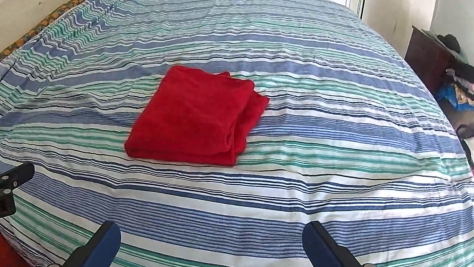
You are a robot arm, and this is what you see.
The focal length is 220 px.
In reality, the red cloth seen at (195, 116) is 20.0 centimeters wide.
